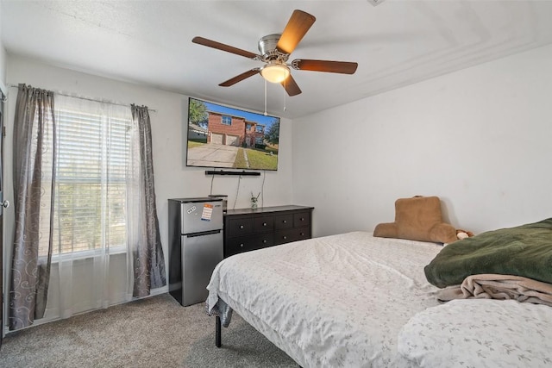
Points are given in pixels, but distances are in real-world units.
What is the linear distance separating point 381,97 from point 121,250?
3.57 metres

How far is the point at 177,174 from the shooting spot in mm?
3273

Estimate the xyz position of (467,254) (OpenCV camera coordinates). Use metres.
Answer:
(1.01, 0.38, 1.35)

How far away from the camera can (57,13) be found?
5.66 feet

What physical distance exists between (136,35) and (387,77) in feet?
8.00

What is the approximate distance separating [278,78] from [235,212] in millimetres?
1931

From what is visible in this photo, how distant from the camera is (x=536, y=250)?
1.11 m

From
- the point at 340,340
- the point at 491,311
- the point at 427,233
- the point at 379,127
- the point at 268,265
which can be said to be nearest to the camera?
the point at 491,311

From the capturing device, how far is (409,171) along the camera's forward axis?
9.81ft

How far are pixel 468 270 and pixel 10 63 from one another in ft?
12.4

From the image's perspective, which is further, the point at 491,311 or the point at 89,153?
the point at 89,153

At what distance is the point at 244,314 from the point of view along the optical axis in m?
1.70

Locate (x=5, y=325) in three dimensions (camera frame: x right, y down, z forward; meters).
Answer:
(-2.34, 1.22, 2.21)

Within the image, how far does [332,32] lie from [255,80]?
1127 millimetres

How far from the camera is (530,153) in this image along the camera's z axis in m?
2.19

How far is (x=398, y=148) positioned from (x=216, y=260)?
8.42 feet

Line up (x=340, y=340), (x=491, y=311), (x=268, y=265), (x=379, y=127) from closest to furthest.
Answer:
(x=491, y=311) → (x=340, y=340) → (x=268, y=265) → (x=379, y=127)

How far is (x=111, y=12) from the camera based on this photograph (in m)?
1.71

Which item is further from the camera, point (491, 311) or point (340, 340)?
point (340, 340)

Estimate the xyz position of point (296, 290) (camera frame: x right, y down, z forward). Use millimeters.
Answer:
(113, 593, 1427)

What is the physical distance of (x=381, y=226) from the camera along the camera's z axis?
2.93 meters

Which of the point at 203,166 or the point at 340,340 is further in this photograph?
the point at 203,166

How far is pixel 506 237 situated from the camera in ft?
4.64
